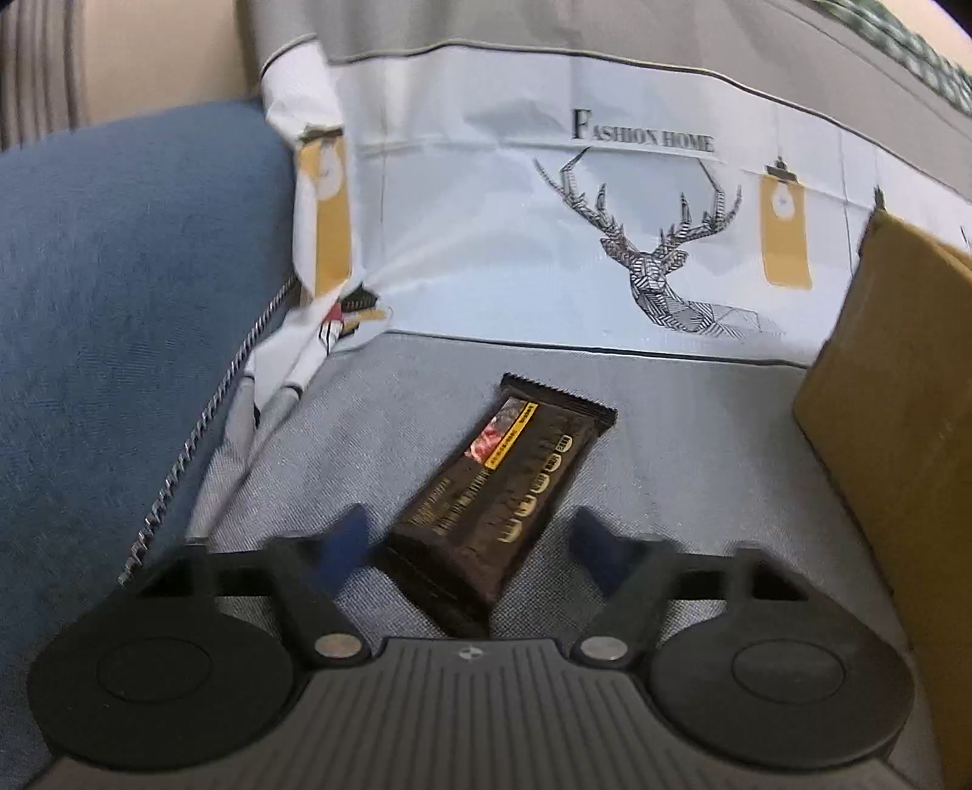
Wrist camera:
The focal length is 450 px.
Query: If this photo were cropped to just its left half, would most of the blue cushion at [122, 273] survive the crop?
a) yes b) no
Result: a)
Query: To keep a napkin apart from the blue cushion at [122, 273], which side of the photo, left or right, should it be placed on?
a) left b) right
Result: b)
